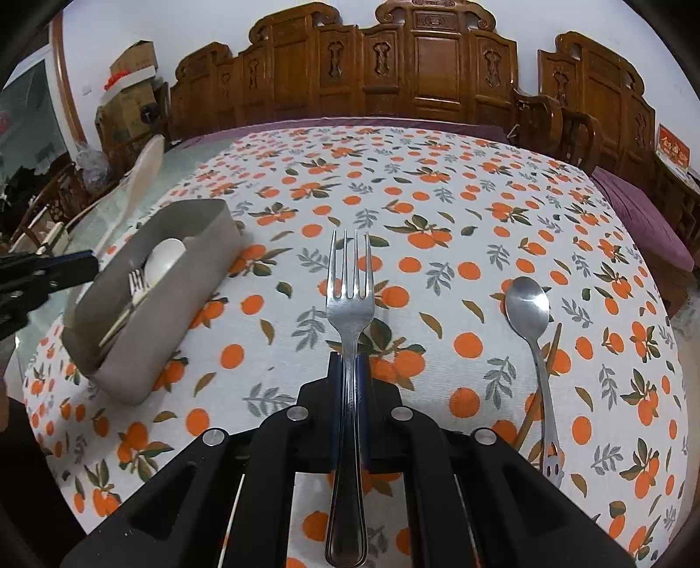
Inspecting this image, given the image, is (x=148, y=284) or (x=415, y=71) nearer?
(x=148, y=284)

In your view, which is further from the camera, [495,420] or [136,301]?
[136,301]

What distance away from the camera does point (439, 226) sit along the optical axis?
10.26 inches

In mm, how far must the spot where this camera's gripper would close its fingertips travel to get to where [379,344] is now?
56

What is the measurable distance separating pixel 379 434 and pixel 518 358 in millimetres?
144

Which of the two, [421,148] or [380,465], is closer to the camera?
[380,465]

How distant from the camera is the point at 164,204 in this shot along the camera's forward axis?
0.393 meters

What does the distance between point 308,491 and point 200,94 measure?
6.486 ft

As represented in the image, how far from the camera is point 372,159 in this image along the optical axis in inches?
15.15

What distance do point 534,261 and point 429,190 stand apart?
0.514 feet

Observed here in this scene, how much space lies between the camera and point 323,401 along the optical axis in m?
0.084

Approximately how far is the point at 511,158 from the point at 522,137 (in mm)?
455

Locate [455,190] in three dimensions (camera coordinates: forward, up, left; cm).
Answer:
(30.8, 13.4, -13.7)

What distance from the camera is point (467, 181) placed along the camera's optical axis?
0.322 m

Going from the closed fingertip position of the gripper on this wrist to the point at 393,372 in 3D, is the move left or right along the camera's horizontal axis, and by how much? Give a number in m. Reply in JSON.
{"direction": "right", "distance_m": 0.028}

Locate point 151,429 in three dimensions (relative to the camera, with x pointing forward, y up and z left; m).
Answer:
(0.146, -0.103, 0.150)

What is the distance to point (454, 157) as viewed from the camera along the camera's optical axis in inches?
14.99

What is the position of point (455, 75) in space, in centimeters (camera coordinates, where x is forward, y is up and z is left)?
(77.7, 91.6, -44.8)

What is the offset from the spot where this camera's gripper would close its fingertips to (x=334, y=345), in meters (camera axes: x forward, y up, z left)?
(0.056, 0.002, 0.010)

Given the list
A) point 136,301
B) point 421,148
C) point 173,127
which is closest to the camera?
point 136,301

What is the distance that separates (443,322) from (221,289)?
195mm

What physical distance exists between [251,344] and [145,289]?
158 mm

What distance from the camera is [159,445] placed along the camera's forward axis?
137mm

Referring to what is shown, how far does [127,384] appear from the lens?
14.4 centimetres

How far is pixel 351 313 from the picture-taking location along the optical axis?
0.146 m

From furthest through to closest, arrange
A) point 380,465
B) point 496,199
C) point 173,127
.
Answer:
point 173,127, point 496,199, point 380,465

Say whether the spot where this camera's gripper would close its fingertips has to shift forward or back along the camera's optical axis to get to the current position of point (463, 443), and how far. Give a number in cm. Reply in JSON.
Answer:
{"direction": "back", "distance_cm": 6.3}
